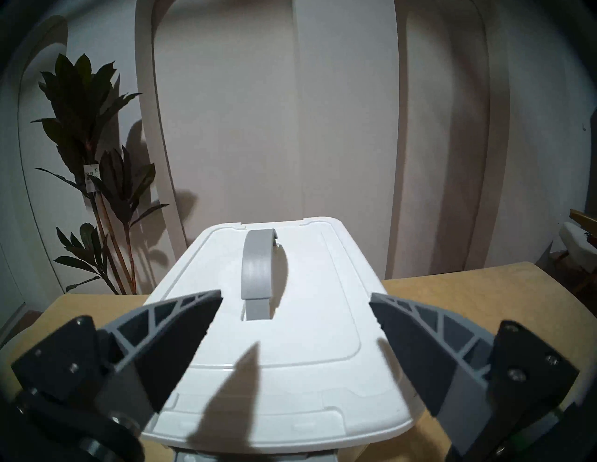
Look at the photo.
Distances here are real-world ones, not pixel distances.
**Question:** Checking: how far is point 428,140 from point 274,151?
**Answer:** Approximately 96.1 cm.

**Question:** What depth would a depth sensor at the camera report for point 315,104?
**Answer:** Close to 106.9 cm.

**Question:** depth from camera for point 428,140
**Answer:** Approximately 133.2 cm.

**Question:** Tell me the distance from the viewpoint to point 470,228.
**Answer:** 156.6 cm.

